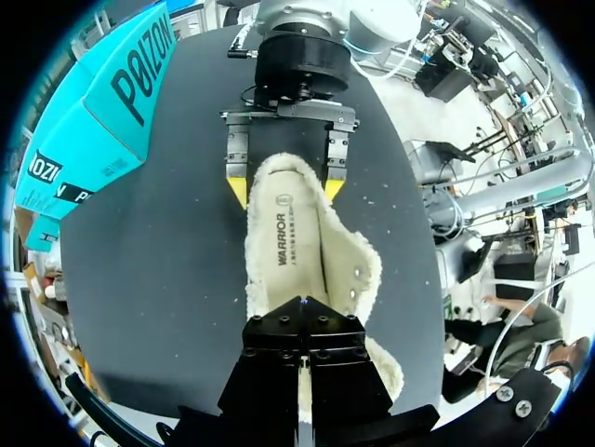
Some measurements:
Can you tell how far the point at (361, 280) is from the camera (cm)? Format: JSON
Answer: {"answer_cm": 12.5}
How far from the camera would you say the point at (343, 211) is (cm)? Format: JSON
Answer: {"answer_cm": 23.9}
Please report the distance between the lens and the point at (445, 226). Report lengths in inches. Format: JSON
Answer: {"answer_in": 33.1}
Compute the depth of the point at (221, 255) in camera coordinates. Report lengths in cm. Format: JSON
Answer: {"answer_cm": 20.4}
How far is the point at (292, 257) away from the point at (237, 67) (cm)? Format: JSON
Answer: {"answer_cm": 33.2}
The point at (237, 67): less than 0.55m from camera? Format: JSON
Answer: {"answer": true}
